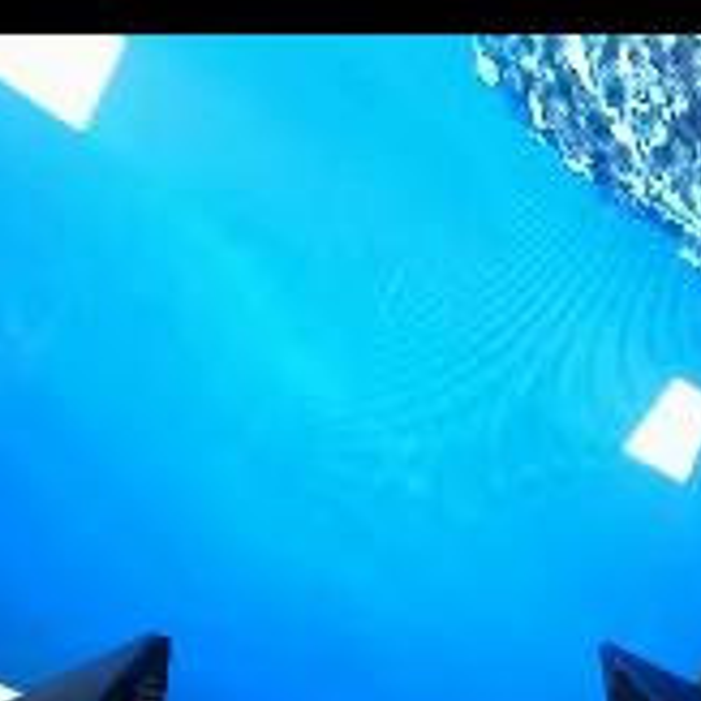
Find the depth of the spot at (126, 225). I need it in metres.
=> 0.337m
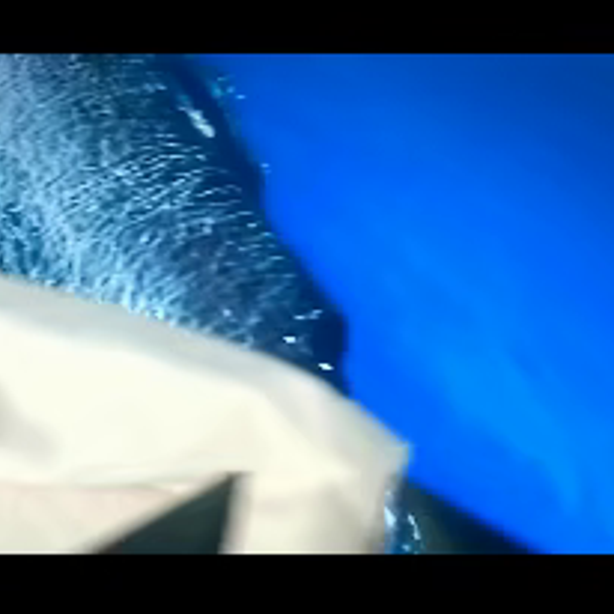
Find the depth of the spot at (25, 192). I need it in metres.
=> 0.351m
